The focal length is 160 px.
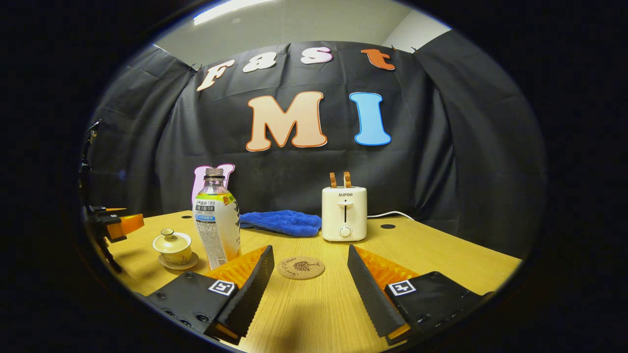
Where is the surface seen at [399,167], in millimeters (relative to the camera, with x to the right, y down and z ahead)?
(412, -69, 677)

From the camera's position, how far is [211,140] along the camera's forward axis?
780 millimetres

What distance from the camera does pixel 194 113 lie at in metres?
0.778

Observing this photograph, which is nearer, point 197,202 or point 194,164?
point 197,202

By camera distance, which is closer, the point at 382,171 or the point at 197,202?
the point at 197,202

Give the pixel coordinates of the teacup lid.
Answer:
(171, 239)

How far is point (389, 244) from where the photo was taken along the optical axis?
395 millimetres

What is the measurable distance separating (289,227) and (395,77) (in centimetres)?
107.6

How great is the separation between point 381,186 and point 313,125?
45.8cm

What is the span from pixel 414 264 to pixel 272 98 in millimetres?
933

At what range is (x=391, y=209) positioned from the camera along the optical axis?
0.696 meters

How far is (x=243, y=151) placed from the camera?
76.2 cm

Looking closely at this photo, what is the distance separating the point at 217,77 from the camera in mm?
745

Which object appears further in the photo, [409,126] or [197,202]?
[409,126]

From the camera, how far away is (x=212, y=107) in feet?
2.481

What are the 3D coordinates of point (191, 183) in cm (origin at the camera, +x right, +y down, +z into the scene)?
(-78.5, 2.2, 78.0)

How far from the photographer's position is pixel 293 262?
0.319 meters

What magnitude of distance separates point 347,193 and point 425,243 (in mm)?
315
